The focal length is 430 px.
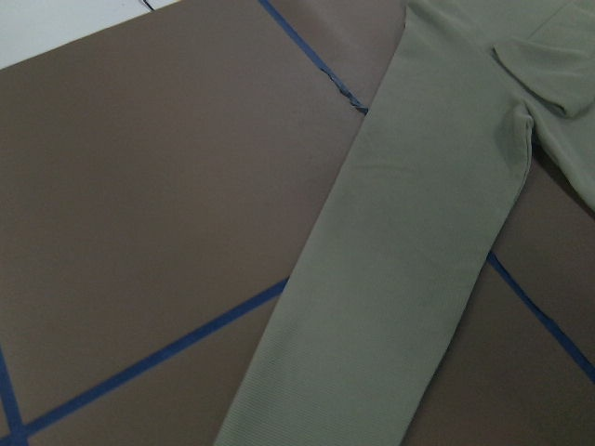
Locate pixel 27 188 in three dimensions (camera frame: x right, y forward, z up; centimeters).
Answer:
(-24.1, 38.5, 3.3)

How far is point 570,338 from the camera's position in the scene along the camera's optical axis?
328mm

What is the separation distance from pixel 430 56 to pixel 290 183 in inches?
8.22

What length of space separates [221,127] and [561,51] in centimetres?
35.4

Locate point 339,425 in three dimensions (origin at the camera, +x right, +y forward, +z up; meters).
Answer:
(0.029, 0.299, -0.138)

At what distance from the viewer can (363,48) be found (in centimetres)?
45.1

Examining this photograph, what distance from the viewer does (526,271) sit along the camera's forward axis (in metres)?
0.348

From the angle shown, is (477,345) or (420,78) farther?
(420,78)

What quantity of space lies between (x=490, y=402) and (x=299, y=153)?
0.826ft

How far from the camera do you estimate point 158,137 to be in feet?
1.335

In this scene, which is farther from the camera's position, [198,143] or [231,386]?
[198,143]

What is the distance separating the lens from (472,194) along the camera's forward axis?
37.6 centimetres

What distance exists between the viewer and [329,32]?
0.462 m

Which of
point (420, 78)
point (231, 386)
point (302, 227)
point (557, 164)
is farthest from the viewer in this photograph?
point (420, 78)

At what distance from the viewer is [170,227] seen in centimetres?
36.7

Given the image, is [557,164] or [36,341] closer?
[36,341]

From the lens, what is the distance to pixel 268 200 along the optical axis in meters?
0.376

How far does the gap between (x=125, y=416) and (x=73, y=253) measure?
140 mm

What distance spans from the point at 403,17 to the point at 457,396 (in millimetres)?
385

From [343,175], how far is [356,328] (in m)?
0.136

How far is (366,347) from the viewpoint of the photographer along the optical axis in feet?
1.054

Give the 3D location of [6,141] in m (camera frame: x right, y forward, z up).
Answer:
(-0.276, 0.407, 0.079)

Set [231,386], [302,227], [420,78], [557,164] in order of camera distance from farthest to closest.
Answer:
[420,78], [557,164], [302,227], [231,386]
